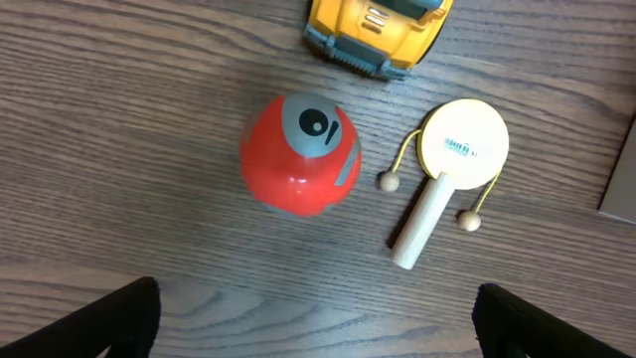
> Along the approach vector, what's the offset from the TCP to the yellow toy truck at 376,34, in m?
0.079
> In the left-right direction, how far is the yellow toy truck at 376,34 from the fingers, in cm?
2.4 right
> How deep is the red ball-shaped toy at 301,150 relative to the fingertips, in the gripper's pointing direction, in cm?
5.0
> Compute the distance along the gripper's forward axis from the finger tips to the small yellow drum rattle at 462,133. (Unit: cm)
10.0
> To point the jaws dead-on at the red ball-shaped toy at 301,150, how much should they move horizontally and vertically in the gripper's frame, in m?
0.006 left, then 0.026 up
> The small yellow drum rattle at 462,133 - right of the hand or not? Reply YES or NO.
YES
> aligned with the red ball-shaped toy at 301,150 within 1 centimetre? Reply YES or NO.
NO
